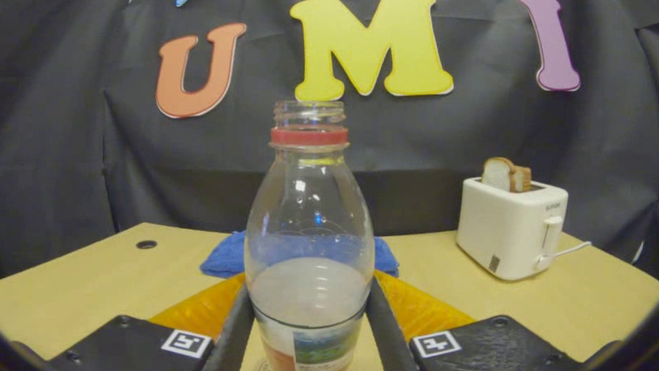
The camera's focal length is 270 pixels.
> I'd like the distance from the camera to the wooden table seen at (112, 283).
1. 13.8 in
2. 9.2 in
1. 13.8 in
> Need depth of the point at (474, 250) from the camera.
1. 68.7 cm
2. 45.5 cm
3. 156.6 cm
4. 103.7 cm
2. 45.5 cm
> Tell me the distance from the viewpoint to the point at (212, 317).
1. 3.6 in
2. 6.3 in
1. 3.6 in
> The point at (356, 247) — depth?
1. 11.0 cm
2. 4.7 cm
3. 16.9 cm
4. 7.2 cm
1. 11.0 cm
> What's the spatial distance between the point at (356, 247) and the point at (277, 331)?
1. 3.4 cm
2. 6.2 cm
2. 6.2 cm
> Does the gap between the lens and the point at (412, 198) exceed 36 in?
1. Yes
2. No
2. No
